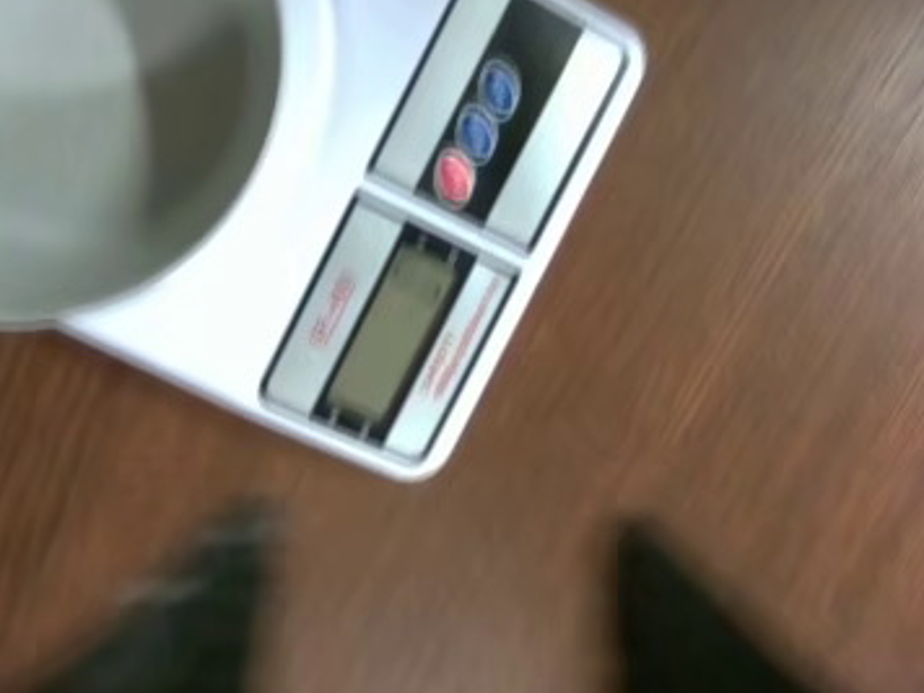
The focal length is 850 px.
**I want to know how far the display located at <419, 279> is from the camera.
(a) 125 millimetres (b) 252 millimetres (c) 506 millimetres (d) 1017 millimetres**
(b)

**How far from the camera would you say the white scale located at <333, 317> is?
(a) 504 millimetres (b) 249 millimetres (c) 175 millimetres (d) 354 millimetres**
(b)

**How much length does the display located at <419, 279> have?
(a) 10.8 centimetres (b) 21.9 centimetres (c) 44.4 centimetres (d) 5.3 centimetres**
(d)

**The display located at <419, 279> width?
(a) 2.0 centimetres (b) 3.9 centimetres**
(a)

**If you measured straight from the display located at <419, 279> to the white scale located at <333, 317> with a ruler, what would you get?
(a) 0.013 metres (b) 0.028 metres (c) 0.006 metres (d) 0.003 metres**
(b)

